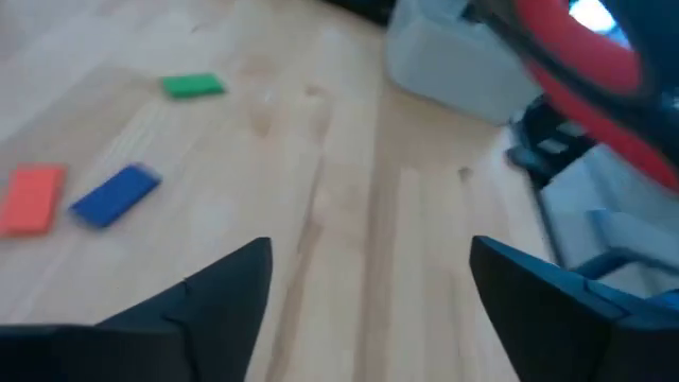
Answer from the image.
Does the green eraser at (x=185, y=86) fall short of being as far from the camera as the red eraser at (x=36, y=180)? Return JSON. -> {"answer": "no"}
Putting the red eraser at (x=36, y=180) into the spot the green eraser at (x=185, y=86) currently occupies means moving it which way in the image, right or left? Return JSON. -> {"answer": "right"}
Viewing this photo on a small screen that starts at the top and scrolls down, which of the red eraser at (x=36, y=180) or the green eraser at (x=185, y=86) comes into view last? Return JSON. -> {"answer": "the red eraser"}
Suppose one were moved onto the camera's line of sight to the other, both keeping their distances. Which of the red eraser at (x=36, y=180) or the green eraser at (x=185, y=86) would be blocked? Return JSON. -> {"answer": "the green eraser"}
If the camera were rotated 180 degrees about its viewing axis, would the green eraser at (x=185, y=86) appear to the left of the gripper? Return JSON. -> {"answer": "no"}
